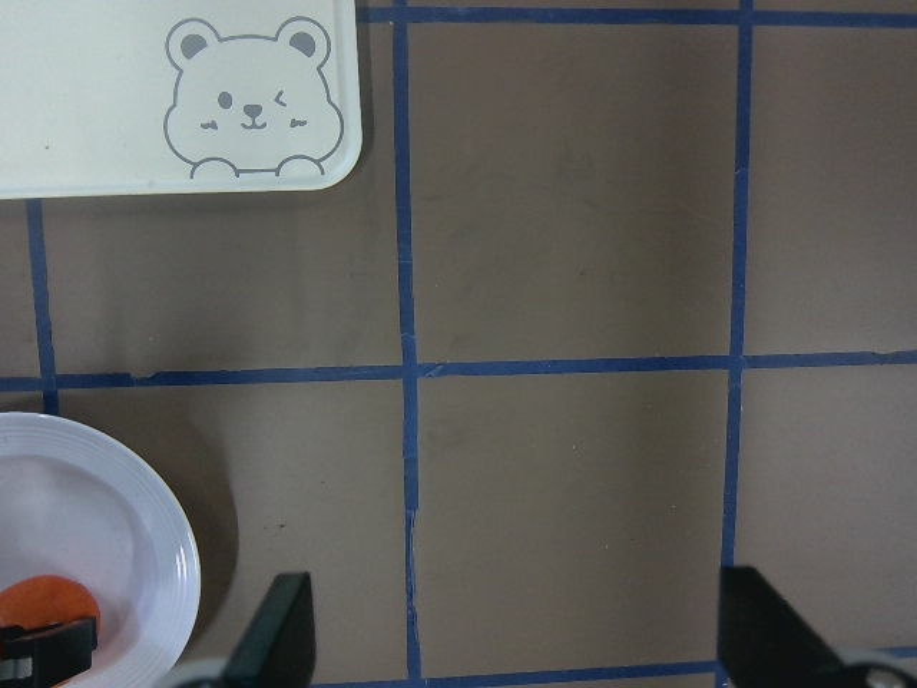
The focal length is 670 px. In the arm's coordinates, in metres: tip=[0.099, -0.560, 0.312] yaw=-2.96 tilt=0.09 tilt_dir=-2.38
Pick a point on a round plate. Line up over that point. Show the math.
Round plate: at (90, 516)
Spot straight below the gripper: (448, 397)
Error right in the image ≈ -0.252 m
Error up in the image ≈ -0.075 m
Image right, in the arm's axes = (cos(yaw), sin(yaw)) = (cos(-2.96), sin(-2.96)) = (-0.984, -0.181)
Image up, in the arm's axes = (-sin(yaw), cos(yaw)) = (0.181, -0.984)
Move = error right × image right + error up × image up = -0.252 × (-0.984, -0.181) + (-0.075) × (0.181, -0.984) = (0.234, 0.119) m
New position = tip + move = (0.099, -0.560) + (0.234, 0.119) = (0.333, -0.441) m
Distance to move = √(0.234² + 0.119²) = 0.263 m
Lined up already (within 0.02 m)? 0.263 ≥ 0.02, so no
